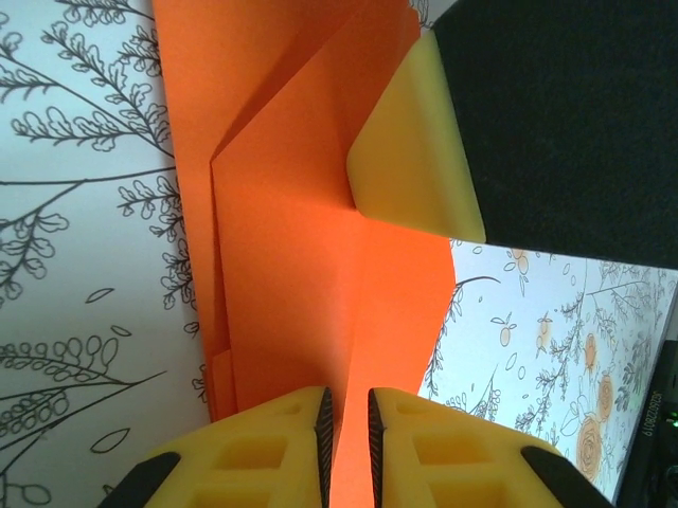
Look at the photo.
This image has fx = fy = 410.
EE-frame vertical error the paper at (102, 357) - Up: 21 mm.
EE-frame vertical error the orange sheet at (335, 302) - Up: 17 mm.
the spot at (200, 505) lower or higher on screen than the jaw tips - Lower.
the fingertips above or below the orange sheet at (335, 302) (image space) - Below.
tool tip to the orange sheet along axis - 16 mm.
